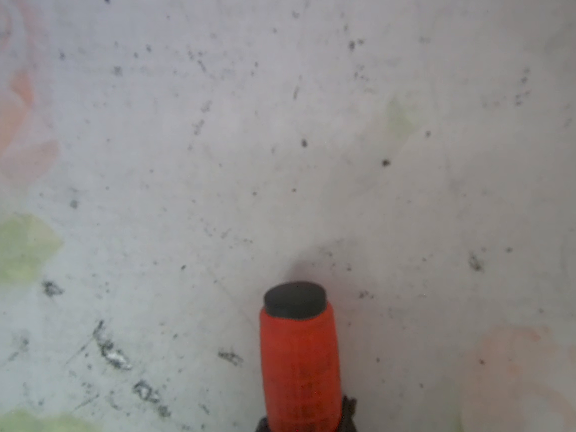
Measure how far the screwdriver at <298, 378> and the surface at <208, 34> are from each other.
Answer: 7.8 cm
Camera-to-surface at <36, 116> range?
Answer: 9.0 cm
Estimate depth: the surface at <307, 61>.
Answer: 8.3 cm
Taking 3.6 cm as the threshold, is the screwdriver at <298, 378> beyond it from the camera?
Answer: yes
From this vantage point, how far off is the surface at <521, 300>?
Answer: 8.6 cm
How far away does the surface at <328, 70> sit from the point where this was shot?
Answer: 8.3 cm
the depth at the surface at <37, 150>?
Answer: 9.1 cm
Work out how far the surface at <184, 351> is from the camera's viewpoint.
Answer: 9.5 cm
